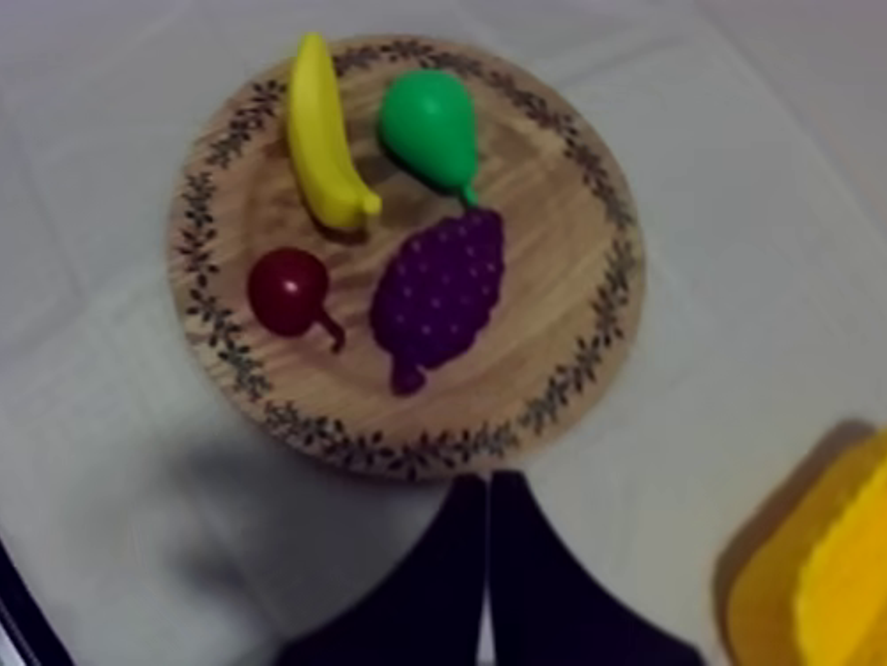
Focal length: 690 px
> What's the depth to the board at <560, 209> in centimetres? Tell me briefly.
Close to 47.3 centimetres.
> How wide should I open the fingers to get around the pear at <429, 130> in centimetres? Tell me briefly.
Just about 6.4 centimetres.
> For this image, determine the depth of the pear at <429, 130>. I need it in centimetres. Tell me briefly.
The depth is 41.8 centimetres.
